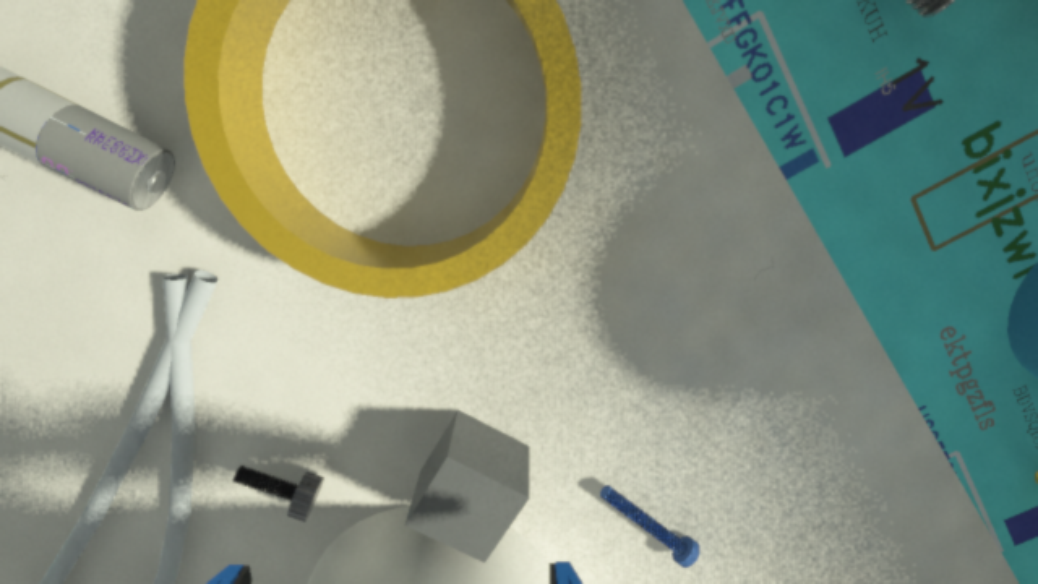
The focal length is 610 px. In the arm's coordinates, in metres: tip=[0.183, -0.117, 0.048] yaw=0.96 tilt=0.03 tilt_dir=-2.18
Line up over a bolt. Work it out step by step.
Bolt: at (284, 489)
Going straight down, the gripper lands at: (417, 507)
Error right in the image ≈ -0.046 m
Error up in the image ≈ -0.006 m (as if seen from straight overhead; perspective puts the point's pixel above the landing spot)
Image right, in the arm's axes = (cos(yaw), sin(yaw)) = (cos(0.96), sin(0.96)) = (0.574, 0.819)
Image up, in the arm's axes = (-sin(yaw), cos(yaw)) = (-0.819, 0.574)
Move = error right × image right + error up × image up = -0.046 × (0.574, 0.819) + (-0.006) × (-0.819, 0.574) = (-0.021, -0.041) m
Goal = tip + move = (0.183, -0.117) + (-0.021, -0.041) = (0.162, -0.158) m
Length of the move = √((-0.021)² + (-0.041)²) = 0.046 m
Lined up before the move (within 0.02 m)? 0.046 ≥ 0.02, so no
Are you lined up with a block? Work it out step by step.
Block: at (471, 487)
Going straight down, the gripper lands at: (417, 507)
Error right in the image ≈ 0.016 m
Error up in the image ≈ 0.007 m
Image right, in the arm's axes = (cos(yaw), sin(yaw)) = (cos(0.96), sin(0.96)) = (0.574, 0.819)
Image up, in the arm's axes = (-sin(yaw), cos(yaw)) = (-0.819, 0.574)
Move = error right × image right + error up × image up = 0.016 × (0.574, 0.819) + 0.007 × (-0.819, 0.574) = (0.003, 0.017) m
Goal = tip + move = (0.183, -0.117) + (0.003, 0.017) = (0.186, -0.100) m
Length of the move = √(0.003² + 0.017²) = 0.017 m
Lined up (within 0.02 m)? 0.017 < 0.02, so yes
